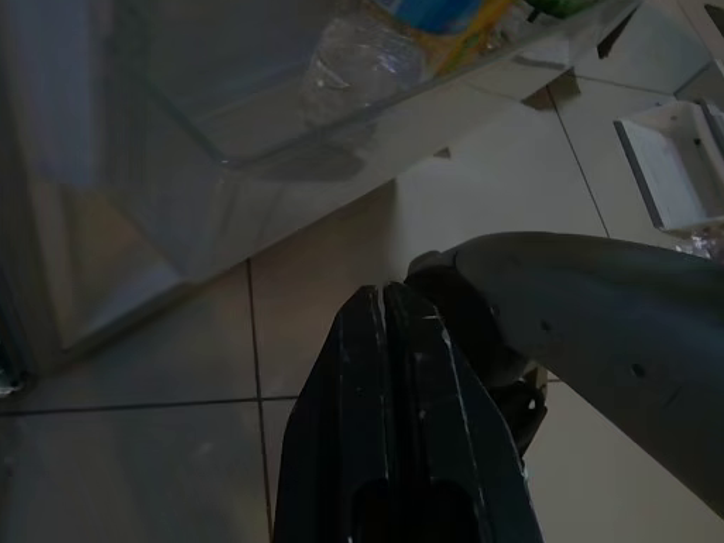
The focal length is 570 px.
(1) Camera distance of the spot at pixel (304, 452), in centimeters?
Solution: 6.9 centimeters
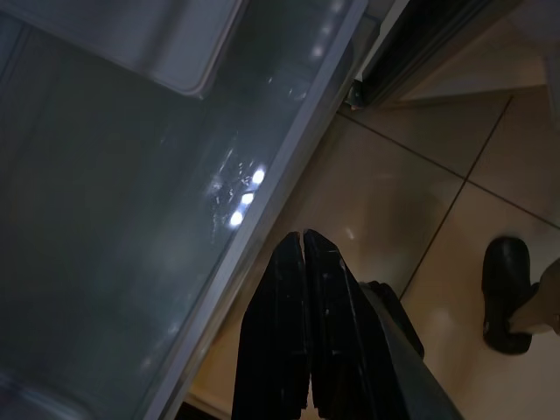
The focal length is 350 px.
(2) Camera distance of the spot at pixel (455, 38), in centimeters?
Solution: 29.6 centimeters
